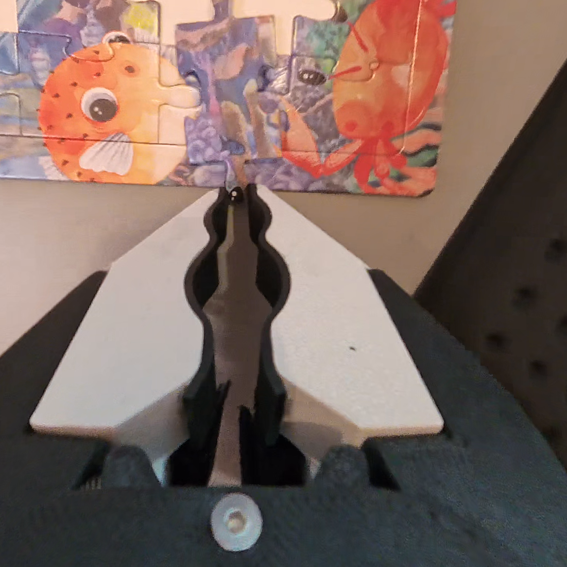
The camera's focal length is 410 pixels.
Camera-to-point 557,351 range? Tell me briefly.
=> About 7.2 inches from the camera.
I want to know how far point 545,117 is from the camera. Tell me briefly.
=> It's roughly 6.6 inches from the lens.
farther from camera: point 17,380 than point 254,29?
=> no
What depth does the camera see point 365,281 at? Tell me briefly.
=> Maybe 3.7 inches.
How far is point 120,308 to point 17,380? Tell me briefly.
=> Around 0.9 inches, point to point.
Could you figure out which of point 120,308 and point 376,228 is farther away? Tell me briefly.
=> Point 376,228 sits farther back.
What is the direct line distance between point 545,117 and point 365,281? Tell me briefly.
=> 5.0 inches
